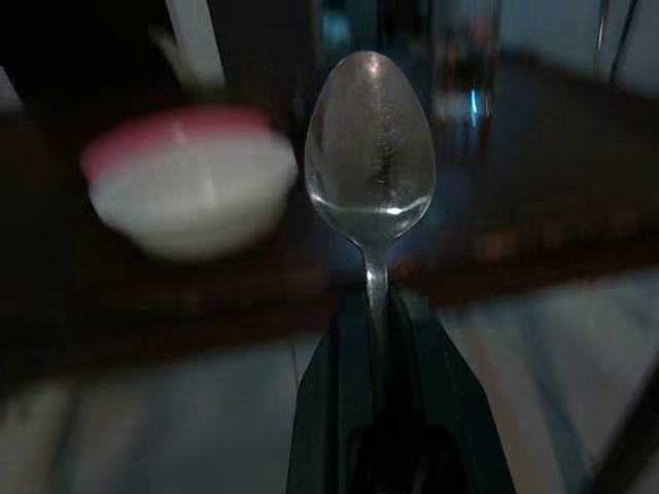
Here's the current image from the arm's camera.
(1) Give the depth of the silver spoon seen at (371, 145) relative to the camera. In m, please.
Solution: 0.123
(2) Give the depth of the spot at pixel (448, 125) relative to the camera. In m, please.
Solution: 0.469
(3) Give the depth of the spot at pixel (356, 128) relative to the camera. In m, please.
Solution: 0.125
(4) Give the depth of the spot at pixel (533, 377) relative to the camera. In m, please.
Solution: 1.036
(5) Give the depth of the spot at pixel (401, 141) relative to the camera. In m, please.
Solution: 0.124
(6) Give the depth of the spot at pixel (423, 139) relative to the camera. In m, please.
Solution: 0.127
